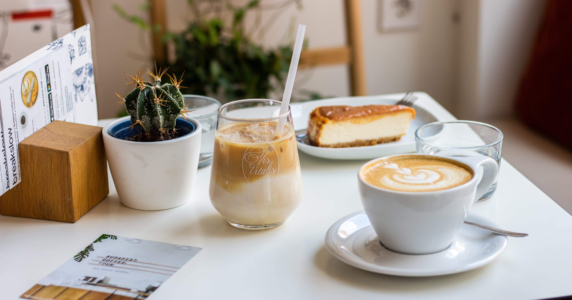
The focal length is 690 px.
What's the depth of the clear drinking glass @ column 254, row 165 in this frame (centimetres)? ~59.9 centimeters
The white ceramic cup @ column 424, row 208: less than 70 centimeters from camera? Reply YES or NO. YES
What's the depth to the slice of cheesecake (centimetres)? ~82.4 centimeters
